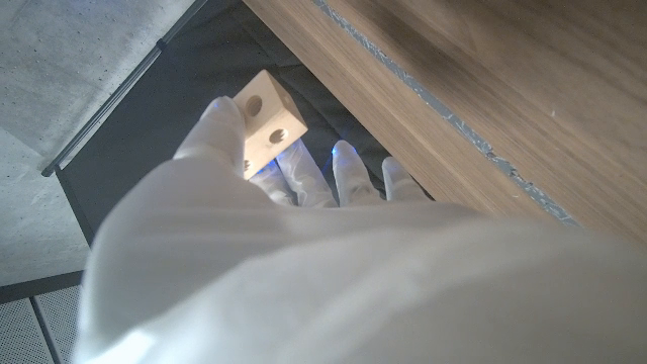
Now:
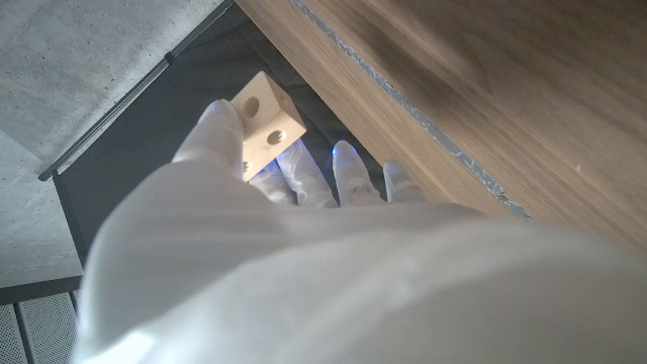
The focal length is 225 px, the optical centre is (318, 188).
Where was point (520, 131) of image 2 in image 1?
[502, 85]
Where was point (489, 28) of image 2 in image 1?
out of view
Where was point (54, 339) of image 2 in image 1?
[72, 328]
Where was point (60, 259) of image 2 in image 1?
[70, 253]
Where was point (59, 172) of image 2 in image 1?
[61, 167]
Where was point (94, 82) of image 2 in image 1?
[88, 74]
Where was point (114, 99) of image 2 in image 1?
[109, 91]
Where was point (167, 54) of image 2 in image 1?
[158, 41]
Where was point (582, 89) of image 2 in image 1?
[551, 37]
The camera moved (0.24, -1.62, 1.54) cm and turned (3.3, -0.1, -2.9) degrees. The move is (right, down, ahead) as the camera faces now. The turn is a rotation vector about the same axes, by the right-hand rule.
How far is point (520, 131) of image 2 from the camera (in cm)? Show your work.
In image 1: (502, 85)
Lens distortion: small, but non-square pixels can throw off triangulation
Depth ~ 13.9 cm
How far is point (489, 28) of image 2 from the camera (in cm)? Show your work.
In image 1: out of view, so can't triangulate
Depth ~ 11.4 cm
